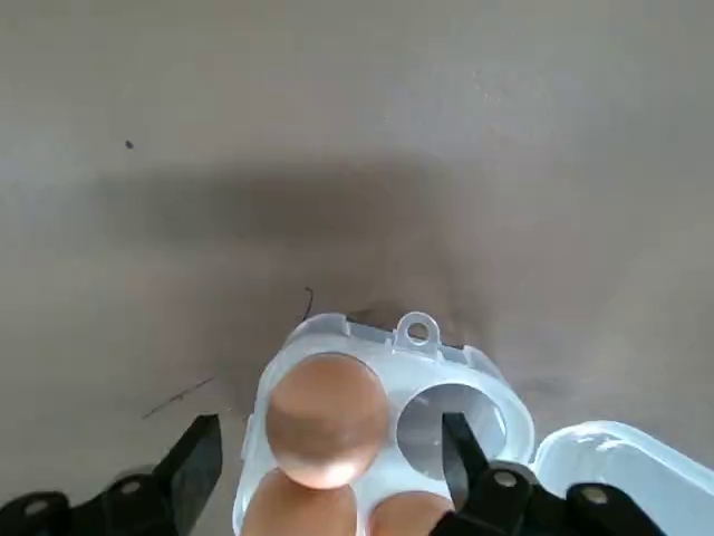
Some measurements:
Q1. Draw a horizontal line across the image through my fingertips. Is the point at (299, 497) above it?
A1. No.

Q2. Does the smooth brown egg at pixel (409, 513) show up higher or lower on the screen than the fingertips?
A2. In the camera image, the smooth brown egg at pixel (409, 513) appears lower than the fingertips.

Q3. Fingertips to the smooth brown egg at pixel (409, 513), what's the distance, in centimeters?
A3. Around 4.6 centimeters to the smooth brown egg at pixel (409, 513).

